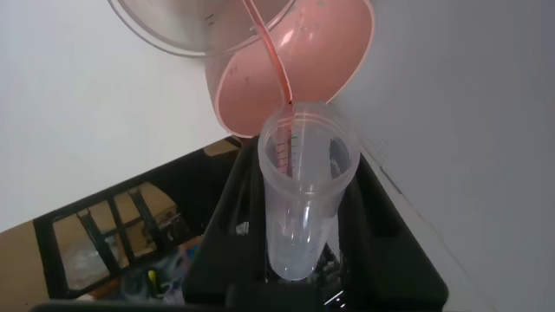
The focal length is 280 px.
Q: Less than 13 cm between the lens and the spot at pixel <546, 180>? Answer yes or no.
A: No
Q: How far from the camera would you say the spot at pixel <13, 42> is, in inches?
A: About 6.8 in
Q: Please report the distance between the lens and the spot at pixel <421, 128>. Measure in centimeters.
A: About 31.9 cm
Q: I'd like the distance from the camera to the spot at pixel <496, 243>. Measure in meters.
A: About 0.296 m
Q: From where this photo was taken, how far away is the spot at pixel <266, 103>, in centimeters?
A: About 29.8 cm
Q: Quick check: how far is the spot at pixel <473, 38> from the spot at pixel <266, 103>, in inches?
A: About 7.5 in
